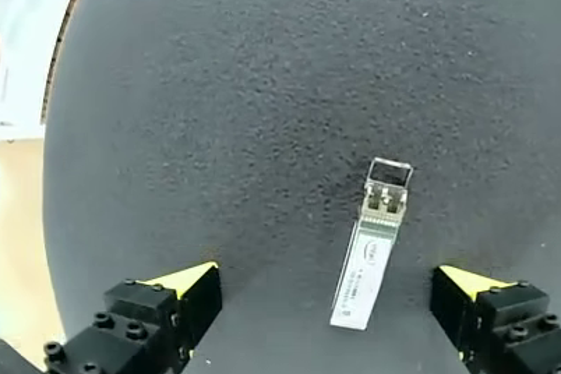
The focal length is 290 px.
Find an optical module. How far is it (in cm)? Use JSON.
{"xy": [371, 243], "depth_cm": 9.7}
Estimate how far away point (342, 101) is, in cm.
10.1
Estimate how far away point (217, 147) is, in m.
0.105
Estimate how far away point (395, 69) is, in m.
0.099
